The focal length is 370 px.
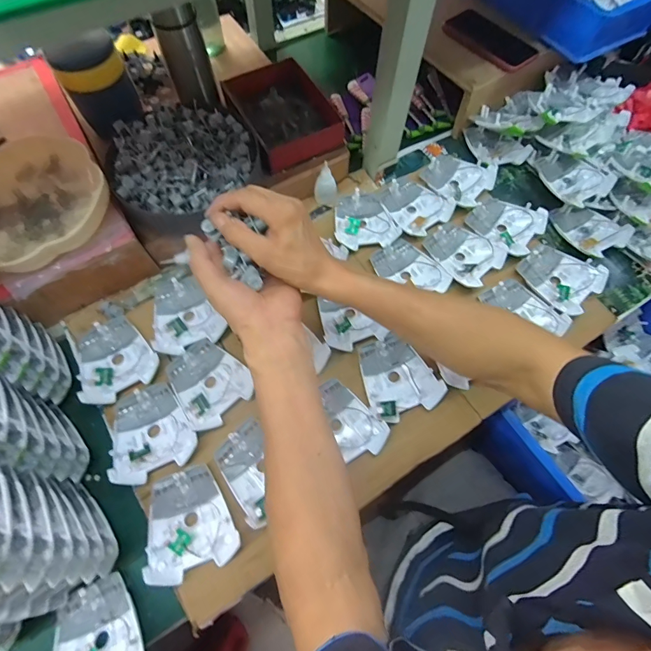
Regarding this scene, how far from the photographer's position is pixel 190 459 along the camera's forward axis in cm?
44.9

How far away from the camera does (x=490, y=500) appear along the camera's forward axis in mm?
540

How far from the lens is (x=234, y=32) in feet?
2.278

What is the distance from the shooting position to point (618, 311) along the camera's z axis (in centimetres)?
55.3

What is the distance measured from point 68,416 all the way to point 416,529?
1.642ft

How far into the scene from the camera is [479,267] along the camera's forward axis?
0.555 m

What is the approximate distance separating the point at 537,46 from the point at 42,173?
0.817m

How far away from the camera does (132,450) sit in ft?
1.478

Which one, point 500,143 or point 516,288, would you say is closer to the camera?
point 516,288

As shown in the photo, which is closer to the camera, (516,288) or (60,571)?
(60,571)

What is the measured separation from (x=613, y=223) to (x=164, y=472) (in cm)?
75.5

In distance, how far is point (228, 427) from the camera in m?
0.468

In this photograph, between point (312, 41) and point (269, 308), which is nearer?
point (269, 308)

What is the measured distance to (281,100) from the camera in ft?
1.925

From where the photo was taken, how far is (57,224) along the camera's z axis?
47.2cm

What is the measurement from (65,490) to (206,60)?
0.609 metres

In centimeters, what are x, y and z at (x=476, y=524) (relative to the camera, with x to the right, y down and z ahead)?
(20.0, 26.3, 48.5)

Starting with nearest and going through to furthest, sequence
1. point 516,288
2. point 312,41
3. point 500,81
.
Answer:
point 516,288 < point 500,81 < point 312,41

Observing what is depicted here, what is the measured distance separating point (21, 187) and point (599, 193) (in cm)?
86.0

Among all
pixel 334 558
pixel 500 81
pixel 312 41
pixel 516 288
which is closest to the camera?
pixel 334 558

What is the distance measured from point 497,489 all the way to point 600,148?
0.593m

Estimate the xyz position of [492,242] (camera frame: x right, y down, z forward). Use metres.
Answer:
(0.259, -0.129, 0.570)

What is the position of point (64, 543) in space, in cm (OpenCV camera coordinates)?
(-25.1, 21.0, 35.3)
